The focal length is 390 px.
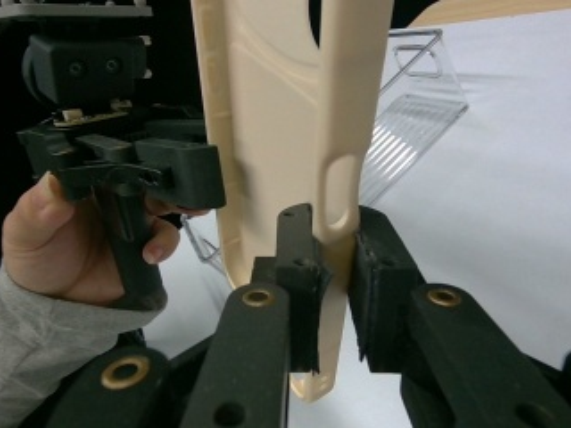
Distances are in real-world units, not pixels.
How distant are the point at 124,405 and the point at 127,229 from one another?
0.17 meters

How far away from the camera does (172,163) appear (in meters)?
0.14

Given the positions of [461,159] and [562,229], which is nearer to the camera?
[562,229]

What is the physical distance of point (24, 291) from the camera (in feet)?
0.79

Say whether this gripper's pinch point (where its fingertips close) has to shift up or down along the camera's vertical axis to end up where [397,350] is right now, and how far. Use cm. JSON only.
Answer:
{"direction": "down", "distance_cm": 2.0}

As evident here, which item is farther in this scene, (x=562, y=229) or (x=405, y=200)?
(x=405, y=200)

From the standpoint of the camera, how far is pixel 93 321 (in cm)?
25.8

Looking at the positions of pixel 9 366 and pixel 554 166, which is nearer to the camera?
pixel 554 166

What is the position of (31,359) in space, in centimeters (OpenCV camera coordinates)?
(-17.1, 9.8, 26.3)

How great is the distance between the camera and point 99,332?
0.26 meters

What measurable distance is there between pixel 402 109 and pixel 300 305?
36.4 cm

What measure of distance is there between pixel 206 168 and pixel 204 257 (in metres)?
0.17

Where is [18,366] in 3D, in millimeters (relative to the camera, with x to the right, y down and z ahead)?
(-180, 103, 265)

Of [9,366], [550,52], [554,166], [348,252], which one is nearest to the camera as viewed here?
[348,252]

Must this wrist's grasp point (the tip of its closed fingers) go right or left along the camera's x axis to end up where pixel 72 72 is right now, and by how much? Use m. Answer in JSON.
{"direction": "left", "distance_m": 0.122}

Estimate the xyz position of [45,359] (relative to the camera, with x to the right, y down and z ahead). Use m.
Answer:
(-0.162, 0.098, 0.265)

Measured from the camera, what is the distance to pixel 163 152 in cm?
14.0

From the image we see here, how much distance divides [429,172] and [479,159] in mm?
38

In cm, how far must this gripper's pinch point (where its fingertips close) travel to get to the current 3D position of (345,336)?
16.5

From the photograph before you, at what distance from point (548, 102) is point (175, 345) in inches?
14.61

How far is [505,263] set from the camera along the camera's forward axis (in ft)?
0.73

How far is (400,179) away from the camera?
32.6cm

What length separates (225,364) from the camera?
49 mm

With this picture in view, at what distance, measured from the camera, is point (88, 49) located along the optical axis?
20.4 centimetres

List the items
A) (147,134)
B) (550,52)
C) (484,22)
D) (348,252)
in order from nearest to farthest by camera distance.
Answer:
(348,252) → (147,134) → (550,52) → (484,22)

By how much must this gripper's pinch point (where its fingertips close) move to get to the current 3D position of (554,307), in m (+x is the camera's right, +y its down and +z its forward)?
(0.123, 0.041, 0.078)
